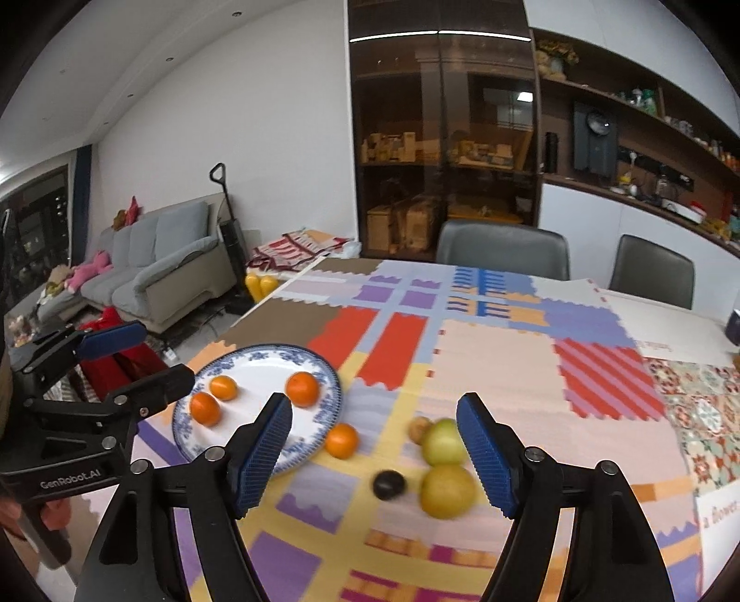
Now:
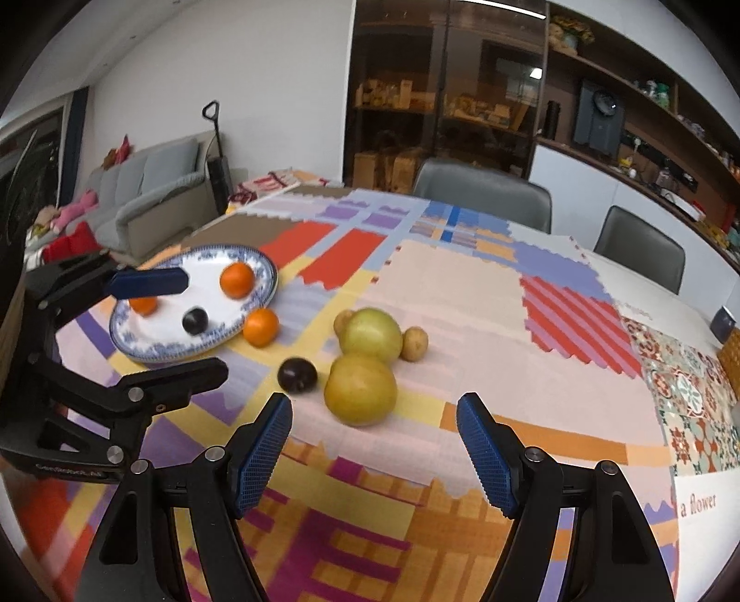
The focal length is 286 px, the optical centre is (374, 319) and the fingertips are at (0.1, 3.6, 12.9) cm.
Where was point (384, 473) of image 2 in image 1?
[471, 550]
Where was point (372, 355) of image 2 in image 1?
[455, 464]
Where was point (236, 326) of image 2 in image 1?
[317, 441]
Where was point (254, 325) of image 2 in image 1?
[338, 441]
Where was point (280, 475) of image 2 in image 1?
[388, 566]
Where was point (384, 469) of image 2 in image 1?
[470, 547]
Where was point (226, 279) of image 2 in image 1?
[294, 391]
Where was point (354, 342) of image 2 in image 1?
[438, 454]
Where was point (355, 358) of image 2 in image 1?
[444, 471]
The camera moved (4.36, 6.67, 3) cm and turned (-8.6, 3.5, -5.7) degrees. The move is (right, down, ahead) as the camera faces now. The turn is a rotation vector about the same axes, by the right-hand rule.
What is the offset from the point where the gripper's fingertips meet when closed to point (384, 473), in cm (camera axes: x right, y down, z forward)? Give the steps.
Match in image 1: (471, 550)
Lens distortion: too large to triangulate
Estimated depth ≈ 16.5 cm
Right of the camera ≈ 0.6 cm
Down from the camera ≈ 9.9 cm
Offset = (right, down, depth) - fingertips = (0.6, 9.9, 16.5) - (0.1, 3.6, 12.9) = (0.5, 6.3, 3.6) cm
Between the fingers? no
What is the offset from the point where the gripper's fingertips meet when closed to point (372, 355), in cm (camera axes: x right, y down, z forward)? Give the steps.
Match in image 1: (455, 464)
Lens distortion: too large to triangulate
Estimated depth ≈ 18.9 cm
Right of the camera = (x - centre x) * depth / focal length = (372 - 374) * 18.9 / 286 = -0.1 cm
Down from the camera = (y - centre y) * depth / focal length = (355 - 319) * 18.9 / 286 = 2.4 cm
Offset = (right, down, depth) - fingertips = (-0.1, 2.4, 18.9) - (0.1, 3.6, 12.9) = (-0.2, -1.2, 6.0) cm
Between the fingers? no
